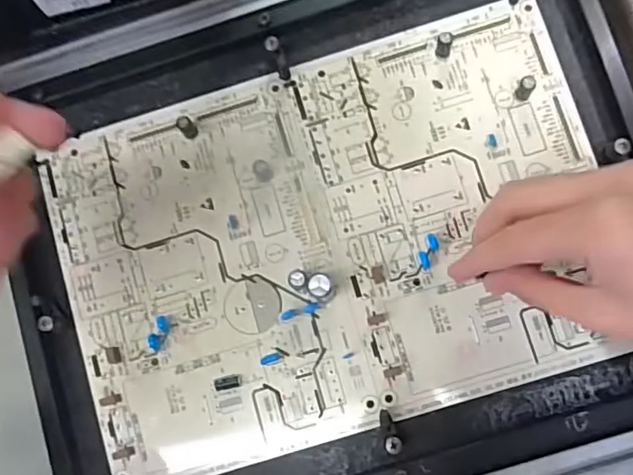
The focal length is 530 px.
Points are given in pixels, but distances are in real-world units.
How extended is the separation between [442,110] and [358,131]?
46mm

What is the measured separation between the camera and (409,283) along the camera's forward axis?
0.270 meters

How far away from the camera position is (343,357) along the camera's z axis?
0.264 m

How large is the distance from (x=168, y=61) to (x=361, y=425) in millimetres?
226

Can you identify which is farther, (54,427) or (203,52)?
(203,52)

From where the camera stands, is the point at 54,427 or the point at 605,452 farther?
the point at 54,427

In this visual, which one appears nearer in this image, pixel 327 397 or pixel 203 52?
pixel 327 397

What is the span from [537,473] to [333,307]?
0.129 metres

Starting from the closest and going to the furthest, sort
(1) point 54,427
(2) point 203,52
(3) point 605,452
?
(3) point 605,452, (1) point 54,427, (2) point 203,52

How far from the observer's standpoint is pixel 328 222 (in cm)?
28.2

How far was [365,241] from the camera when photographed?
0.913 feet

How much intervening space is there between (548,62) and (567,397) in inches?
6.94

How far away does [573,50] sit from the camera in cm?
29.1

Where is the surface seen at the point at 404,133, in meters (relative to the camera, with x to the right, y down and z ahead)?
(0.048, -0.054, 0.290)

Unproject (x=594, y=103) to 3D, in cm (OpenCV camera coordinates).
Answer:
(14.7, -6.9, 28.0)

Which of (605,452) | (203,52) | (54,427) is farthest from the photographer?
(203,52)

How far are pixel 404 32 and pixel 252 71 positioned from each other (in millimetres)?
86

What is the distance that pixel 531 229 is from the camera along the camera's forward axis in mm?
207

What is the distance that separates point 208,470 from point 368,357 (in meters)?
0.101

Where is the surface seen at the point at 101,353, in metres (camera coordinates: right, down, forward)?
(-0.113, 0.063, 0.280)

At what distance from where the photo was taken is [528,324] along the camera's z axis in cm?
25.8

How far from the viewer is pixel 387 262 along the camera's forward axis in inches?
10.80

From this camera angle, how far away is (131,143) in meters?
0.307
